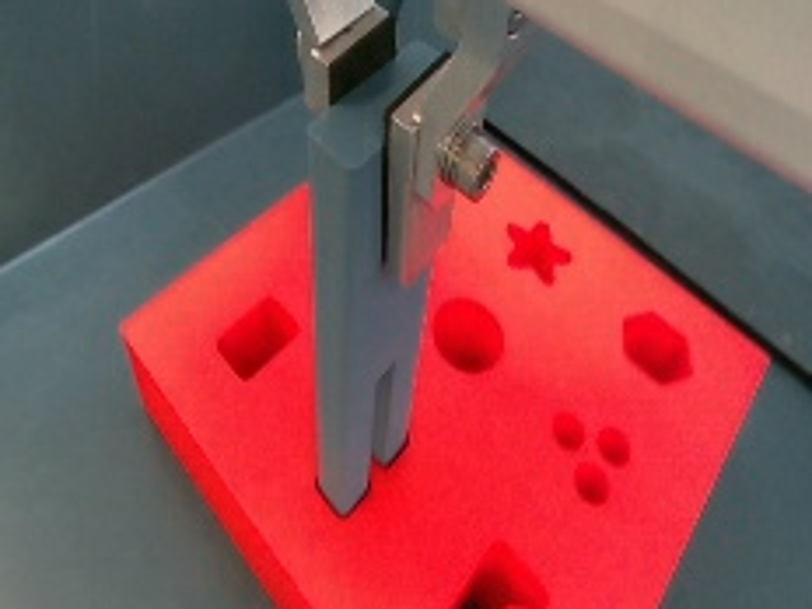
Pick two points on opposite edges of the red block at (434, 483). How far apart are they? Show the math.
True size: about 23.8 cm
Edges: (277, 602), (686, 295)
Size in pixels = sqrt((686 - 277)^2 + (602 - 295)^2) = 511 px
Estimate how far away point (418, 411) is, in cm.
24.2
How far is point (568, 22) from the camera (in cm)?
7.3
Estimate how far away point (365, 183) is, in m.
0.125
